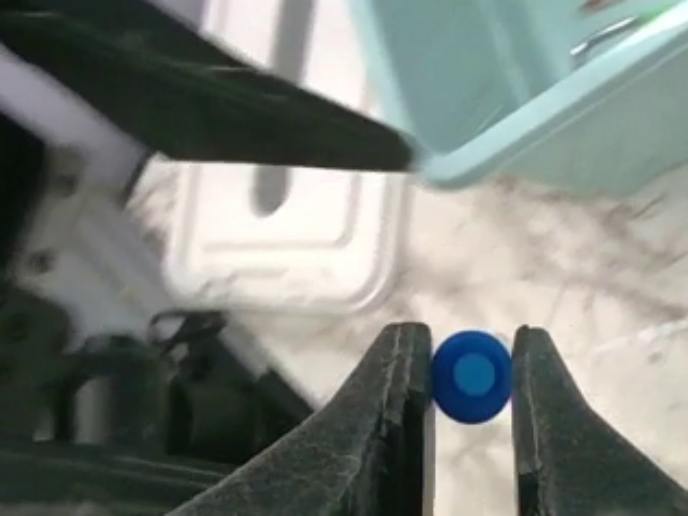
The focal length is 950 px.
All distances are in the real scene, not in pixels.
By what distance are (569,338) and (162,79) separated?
33.1 centimetres

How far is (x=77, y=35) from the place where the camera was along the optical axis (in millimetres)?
194

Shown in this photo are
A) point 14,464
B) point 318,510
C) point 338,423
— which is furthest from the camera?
point 14,464

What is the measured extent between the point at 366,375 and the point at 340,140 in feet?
0.326

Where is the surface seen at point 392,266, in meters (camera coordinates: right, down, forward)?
(0.031, 0.005, 0.574)

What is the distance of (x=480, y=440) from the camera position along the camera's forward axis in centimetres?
51.3

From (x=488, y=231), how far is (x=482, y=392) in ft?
1.336

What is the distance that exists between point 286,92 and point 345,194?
396mm

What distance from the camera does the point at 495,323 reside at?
20.43 inches

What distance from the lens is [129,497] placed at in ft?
0.588

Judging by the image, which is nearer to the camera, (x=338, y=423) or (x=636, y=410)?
(x=338, y=423)

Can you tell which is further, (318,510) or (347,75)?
(347,75)

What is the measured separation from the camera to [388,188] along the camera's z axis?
578mm

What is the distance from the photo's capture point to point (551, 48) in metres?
0.518

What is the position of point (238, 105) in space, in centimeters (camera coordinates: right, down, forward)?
(-2.2, -3.2, 20.6)

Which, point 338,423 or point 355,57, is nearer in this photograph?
point 338,423

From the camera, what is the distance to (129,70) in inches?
7.90

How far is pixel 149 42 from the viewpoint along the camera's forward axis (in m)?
0.197

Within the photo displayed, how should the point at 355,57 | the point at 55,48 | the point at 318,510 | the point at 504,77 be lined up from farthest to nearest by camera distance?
1. the point at 355,57
2. the point at 504,77
3. the point at 55,48
4. the point at 318,510

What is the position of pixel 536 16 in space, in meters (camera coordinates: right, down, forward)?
(0.110, -0.138, 0.527)

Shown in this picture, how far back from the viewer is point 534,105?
0.346 metres

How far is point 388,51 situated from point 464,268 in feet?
0.562

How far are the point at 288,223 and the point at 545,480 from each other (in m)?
0.549
